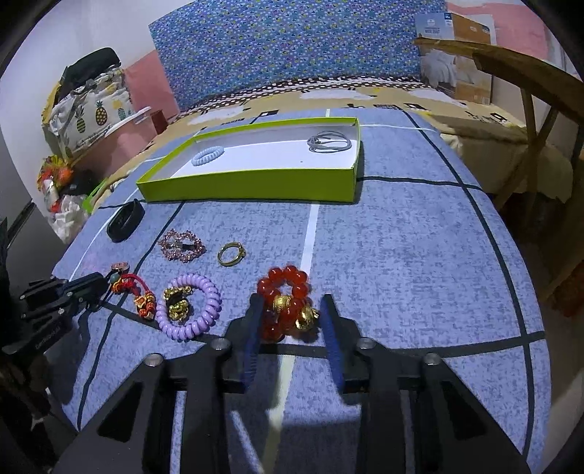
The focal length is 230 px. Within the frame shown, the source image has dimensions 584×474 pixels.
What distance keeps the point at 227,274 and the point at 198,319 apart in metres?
0.042

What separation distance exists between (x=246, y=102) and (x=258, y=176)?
41.62 inches

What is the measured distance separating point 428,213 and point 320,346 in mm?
138

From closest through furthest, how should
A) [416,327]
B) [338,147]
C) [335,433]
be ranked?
[335,433], [416,327], [338,147]

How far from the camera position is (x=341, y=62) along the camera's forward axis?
3.322 ft

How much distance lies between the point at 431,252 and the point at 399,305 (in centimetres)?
5.1

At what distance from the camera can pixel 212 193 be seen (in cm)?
22.1

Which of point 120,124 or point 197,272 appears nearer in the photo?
point 197,272

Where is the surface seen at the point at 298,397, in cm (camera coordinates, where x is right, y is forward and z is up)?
(0.4, 9.4, -7.6)

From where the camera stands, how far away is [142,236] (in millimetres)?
215

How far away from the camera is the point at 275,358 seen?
0.362 feet

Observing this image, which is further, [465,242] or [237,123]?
[237,123]

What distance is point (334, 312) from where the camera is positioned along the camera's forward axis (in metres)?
0.098

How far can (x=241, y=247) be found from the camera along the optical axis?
169mm

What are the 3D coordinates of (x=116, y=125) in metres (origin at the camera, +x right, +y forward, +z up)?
(-0.861, 0.740, 0.593)

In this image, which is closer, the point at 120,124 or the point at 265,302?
the point at 265,302

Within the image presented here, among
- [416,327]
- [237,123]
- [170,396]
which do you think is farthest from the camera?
[237,123]

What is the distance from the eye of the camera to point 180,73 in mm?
1063

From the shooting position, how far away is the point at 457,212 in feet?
0.512

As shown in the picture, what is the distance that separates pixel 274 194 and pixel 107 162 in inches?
48.41

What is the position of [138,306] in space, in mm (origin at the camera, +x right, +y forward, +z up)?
(-117, 141, -48)

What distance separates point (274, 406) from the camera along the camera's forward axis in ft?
0.301

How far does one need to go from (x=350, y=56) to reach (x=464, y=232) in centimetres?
142.5
